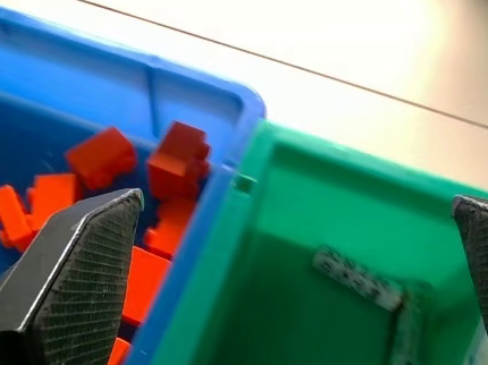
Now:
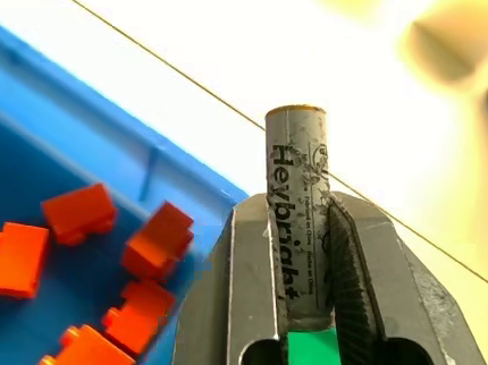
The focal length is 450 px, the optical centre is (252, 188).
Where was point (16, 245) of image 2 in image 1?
[49, 192]
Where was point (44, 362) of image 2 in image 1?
hidden
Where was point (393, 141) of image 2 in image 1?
[386, 37]
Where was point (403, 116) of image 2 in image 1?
[391, 13]
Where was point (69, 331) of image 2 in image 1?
hidden
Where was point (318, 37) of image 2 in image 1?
out of view
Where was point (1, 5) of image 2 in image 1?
out of view
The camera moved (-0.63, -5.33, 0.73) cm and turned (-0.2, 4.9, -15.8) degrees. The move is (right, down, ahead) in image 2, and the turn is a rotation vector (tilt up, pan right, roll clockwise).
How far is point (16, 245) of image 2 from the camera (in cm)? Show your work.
Match in image 1: (49, 192)
Lens distortion: small
Without the rotation = (49, 192) rotated by (0.2, -4.9, 15.8) degrees = (8, 127)
Parallax in y = 127 - 245 = -118 px
Pixels from centre = 127 - 188 = -61 px
Depth = (focal length × move down - pixels from centre × move ahead) / parallax = (450 × (-5.33) - (-61) × 0.73) / (-118) = (-2398.5 - (-44.53)) / (-118) = -2353.97 / (-118) = 19.9 cm
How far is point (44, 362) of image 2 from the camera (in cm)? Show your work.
Match in image 1: hidden, so can't triangulate
Depth ≈ 18.1 cm
